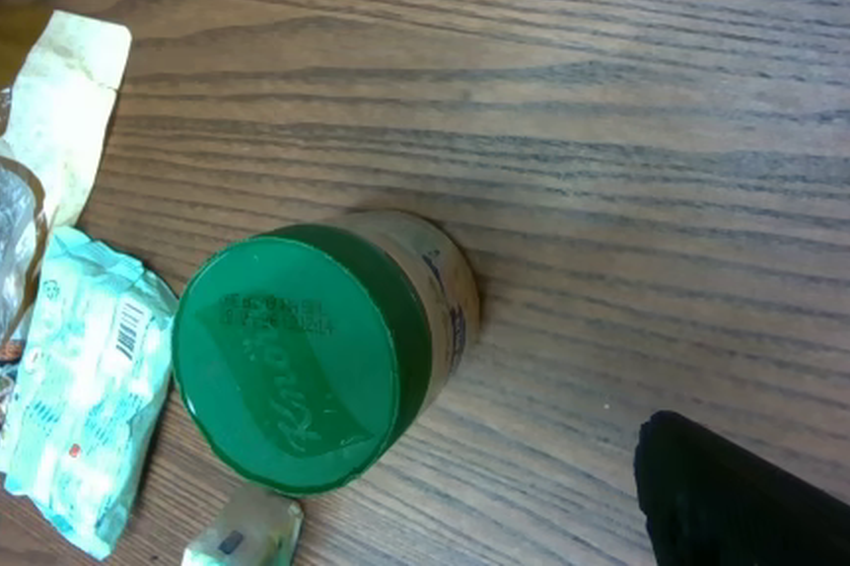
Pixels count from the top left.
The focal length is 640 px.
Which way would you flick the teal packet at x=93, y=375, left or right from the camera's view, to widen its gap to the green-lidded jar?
left
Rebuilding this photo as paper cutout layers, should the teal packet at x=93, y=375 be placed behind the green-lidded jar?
yes
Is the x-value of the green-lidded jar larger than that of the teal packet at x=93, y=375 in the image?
yes
